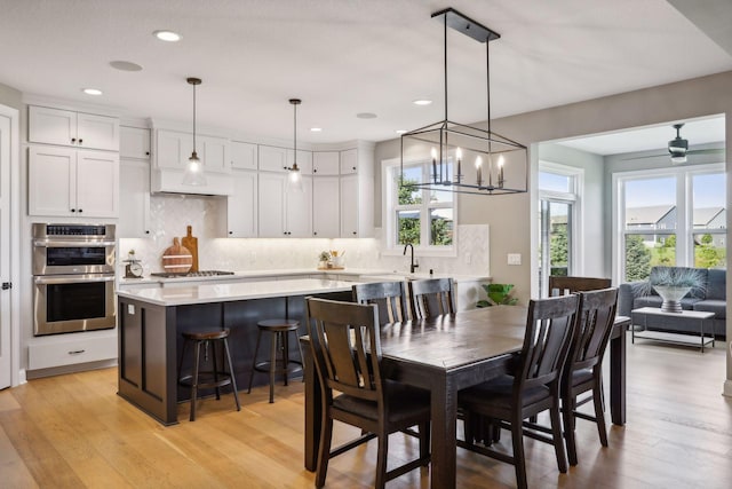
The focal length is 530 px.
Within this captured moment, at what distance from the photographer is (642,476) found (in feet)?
8.89

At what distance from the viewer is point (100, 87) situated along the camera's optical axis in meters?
4.59

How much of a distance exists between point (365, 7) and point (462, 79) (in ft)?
5.11

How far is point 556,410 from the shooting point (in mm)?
2736

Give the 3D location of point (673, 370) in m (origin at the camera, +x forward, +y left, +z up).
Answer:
(4.95, -2.86, -1.17)

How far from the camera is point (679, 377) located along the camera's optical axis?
4.70m

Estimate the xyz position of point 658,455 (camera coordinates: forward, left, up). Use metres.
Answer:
(2.99, -1.64, -1.18)

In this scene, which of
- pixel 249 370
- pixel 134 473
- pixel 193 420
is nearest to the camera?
pixel 134 473

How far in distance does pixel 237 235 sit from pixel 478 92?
3.36m

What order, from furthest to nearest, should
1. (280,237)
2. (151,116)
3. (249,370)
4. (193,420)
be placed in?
(280,237)
(151,116)
(249,370)
(193,420)

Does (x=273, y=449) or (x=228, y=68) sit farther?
(x=228, y=68)

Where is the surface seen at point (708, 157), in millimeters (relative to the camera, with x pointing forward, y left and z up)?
(7266, -4682, 1188)

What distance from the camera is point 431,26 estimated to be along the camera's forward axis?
3.28 m

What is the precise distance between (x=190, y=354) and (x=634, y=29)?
3834mm

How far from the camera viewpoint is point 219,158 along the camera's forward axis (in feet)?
20.4

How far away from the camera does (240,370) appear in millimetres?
4375

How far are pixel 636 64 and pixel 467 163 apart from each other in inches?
89.1

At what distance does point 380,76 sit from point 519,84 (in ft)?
3.96

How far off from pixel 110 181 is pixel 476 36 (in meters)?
3.80

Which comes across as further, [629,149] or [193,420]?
[629,149]

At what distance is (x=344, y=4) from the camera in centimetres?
296

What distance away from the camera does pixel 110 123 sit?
208 inches

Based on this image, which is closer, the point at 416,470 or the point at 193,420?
the point at 416,470
